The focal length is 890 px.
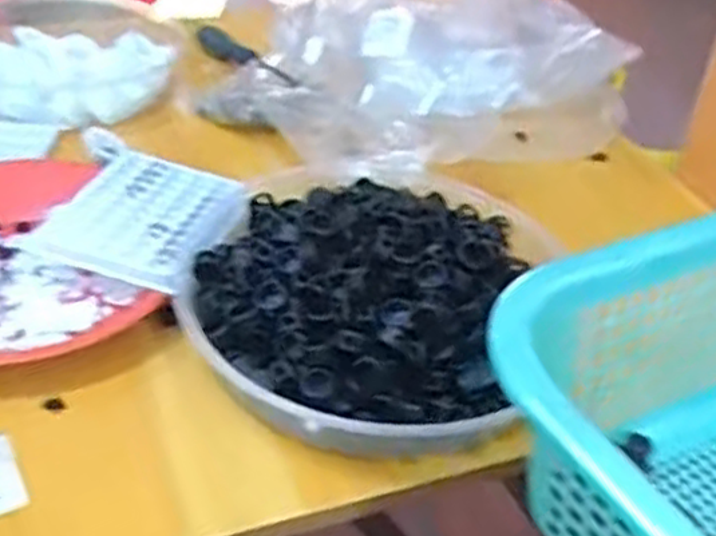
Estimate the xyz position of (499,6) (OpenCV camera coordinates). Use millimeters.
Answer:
(130, -240, 823)

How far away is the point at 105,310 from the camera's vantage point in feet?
1.674

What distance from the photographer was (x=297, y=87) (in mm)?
702

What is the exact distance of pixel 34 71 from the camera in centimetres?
73.0

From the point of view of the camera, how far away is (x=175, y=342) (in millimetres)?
493

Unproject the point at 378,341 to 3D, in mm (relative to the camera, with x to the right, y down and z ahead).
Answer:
(10, 37, 447)

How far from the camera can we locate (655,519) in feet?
1.038

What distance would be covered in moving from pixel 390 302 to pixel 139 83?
334 millimetres

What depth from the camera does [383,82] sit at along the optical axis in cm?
62.8

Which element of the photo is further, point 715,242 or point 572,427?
point 715,242

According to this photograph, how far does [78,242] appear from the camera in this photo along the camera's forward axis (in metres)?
0.519

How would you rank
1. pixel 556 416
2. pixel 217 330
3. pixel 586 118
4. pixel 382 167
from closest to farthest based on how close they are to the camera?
pixel 556 416, pixel 217 330, pixel 382 167, pixel 586 118

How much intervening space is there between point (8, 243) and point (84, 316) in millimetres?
85

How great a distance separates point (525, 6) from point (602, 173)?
0.229 metres

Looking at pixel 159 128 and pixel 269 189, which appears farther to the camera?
pixel 159 128

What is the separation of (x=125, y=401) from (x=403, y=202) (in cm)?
19.5

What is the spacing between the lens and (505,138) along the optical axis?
2.350 ft

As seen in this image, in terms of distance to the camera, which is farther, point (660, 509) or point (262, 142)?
point (262, 142)

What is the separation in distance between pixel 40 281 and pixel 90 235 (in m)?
0.039

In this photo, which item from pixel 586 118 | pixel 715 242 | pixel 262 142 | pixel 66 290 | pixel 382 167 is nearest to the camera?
pixel 715 242

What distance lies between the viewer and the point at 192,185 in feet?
1.918

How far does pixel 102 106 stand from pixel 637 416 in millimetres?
480

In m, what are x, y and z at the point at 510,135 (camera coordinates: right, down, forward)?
(0.122, -0.106, 0.716)
